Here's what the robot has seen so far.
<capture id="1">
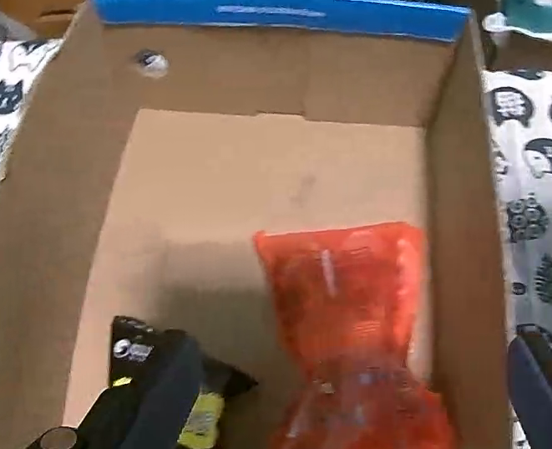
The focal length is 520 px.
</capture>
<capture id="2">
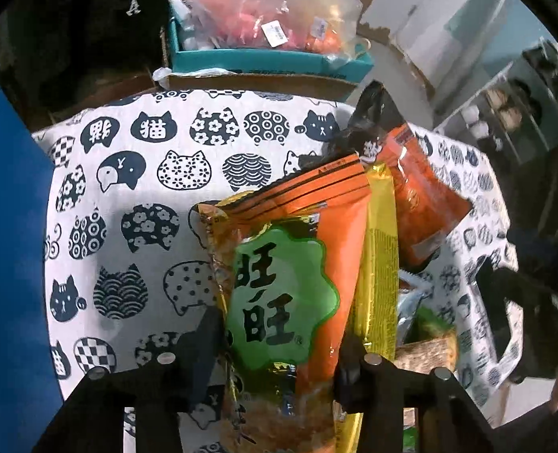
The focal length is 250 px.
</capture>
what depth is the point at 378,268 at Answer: I'd estimate 4.9 inches.
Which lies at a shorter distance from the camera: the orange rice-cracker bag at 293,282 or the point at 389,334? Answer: the orange rice-cracker bag at 293,282
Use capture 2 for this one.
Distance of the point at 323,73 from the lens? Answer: Estimated at 14.0 inches.
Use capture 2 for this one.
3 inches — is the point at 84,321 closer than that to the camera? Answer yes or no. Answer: no
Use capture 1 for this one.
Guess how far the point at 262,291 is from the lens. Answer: That's 12.1 inches.
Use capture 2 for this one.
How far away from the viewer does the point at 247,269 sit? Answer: Somewhere near 4.0 inches.
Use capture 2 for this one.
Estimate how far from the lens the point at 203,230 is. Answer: 6.6 inches or so.
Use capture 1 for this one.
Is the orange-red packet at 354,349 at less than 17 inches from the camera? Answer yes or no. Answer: yes
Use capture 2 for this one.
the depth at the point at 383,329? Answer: 4.6 inches, roughly.
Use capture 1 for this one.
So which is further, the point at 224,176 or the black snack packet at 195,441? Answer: The point at 224,176 is more distant.
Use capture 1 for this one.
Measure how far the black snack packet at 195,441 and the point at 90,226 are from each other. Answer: Around 6.0 inches, point to point.
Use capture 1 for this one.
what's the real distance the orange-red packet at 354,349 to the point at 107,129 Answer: Approximately 8.3 inches.
